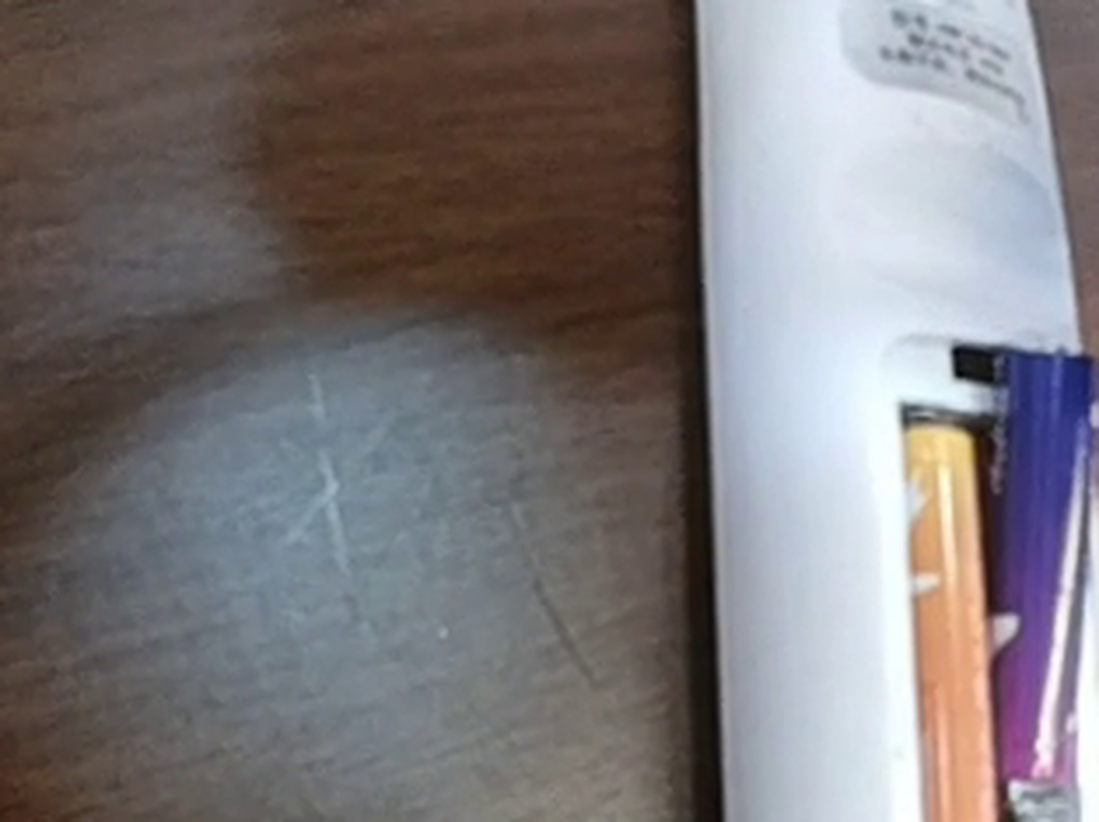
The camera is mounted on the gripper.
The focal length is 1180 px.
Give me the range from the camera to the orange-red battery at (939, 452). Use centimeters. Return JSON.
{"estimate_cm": 11.2}
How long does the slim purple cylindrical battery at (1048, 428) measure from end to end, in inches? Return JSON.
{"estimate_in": 1.7}
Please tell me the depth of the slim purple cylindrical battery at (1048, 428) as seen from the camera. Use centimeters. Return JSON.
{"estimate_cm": 11.5}
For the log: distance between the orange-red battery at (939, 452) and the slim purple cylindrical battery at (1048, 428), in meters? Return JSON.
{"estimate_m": 0.012}
